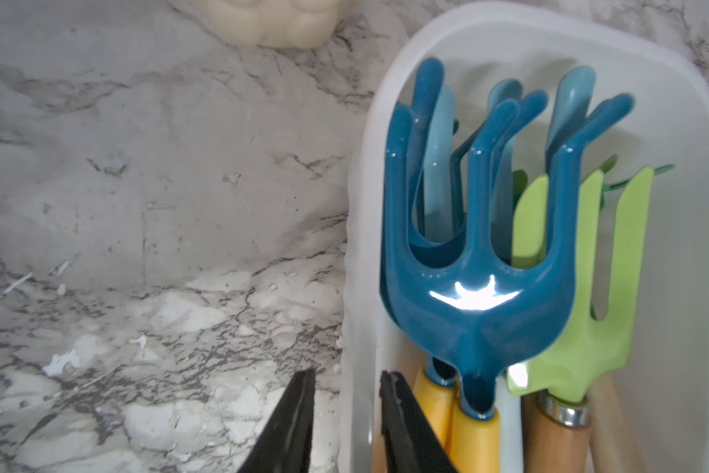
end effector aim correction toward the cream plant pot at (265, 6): left by 2.9 cm, up by 10.7 cm
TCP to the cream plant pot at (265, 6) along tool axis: 5.9 cm
